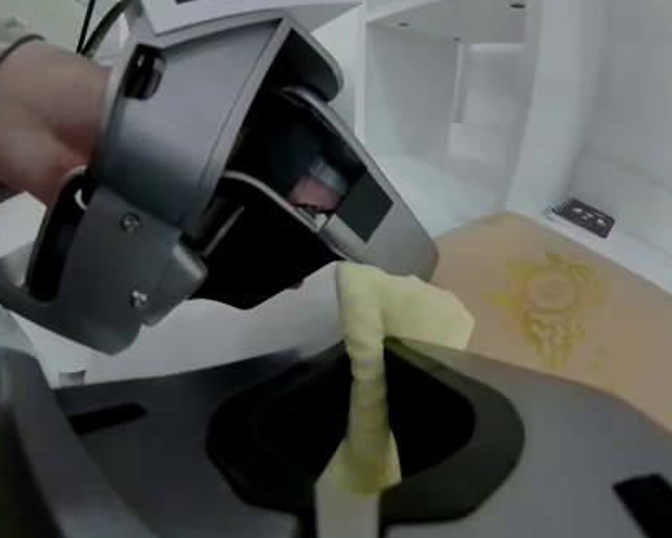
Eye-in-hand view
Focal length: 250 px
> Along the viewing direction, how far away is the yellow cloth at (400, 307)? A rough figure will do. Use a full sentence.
In this image, the depth of the yellow cloth at (400, 307) is roughly 85 millimetres.
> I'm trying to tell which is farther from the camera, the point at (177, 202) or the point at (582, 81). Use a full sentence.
Between the point at (177, 202) and the point at (582, 81), the more distant from the lens is the point at (582, 81).
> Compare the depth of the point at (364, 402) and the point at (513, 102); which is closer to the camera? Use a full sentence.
Looking at the point at (364, 402) and the point at (513, 102), the camera sits closer to the point at (364, 402).
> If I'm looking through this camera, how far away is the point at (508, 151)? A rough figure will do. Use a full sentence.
Measured from the camera, the point at (508, 151) is 169 millimetres away.
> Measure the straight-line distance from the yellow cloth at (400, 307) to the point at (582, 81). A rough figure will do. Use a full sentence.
The Euclidean distance from the yellow cloth at (400, 307) to the point at (582, 81) measures 349 millimetres.
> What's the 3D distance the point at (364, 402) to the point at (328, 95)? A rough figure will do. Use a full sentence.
The vector from the point at (364, 402) to the point at (328, 95) has a length of 108 millimetres.
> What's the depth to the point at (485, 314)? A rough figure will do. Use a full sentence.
The distance between the lens and the point at (485, 314) is 108 millimetres.
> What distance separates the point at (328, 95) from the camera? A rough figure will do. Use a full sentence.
The point at (328, 95) lies at roughly 76 millimetres from the camera.
